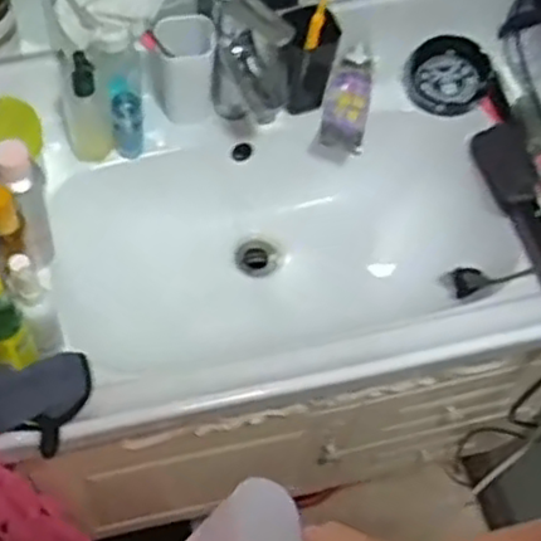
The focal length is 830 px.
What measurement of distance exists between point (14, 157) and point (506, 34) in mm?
729

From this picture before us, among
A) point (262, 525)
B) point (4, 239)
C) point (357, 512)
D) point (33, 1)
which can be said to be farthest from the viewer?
point (357, 512)

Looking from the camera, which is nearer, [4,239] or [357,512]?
[4,239]

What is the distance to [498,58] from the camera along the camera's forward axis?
1198 millimetres

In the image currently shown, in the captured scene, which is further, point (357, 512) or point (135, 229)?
point (357, 512)

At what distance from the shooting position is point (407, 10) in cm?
119.0

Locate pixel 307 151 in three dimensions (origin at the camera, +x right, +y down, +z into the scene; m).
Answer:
(0.047, -0.158, 1.154)

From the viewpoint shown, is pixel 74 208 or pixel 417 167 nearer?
pixel 74 208

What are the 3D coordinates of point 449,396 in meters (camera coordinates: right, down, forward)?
(0.230, 0.166, 1.103)

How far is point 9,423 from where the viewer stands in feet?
2.629

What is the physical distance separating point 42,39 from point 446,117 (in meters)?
0.550

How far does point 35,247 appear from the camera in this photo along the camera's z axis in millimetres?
913

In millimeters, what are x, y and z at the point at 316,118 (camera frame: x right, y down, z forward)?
(58, -198, 1138)

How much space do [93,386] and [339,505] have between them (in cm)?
118.9

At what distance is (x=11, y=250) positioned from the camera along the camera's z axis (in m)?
0.865

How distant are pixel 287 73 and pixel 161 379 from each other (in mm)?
435

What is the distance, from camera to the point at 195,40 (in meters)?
1.073

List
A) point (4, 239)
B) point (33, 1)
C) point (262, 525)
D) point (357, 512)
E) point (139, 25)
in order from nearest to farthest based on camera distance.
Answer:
point (262, 525) → point (4, 239) → point (139, 25) → point (33, 1) → point (357, 512)

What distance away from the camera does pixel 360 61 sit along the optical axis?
46.77 inches

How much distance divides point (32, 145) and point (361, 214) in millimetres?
466

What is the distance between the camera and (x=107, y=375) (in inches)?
34.06

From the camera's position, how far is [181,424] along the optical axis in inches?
35.62

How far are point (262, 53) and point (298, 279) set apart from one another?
29.1cm
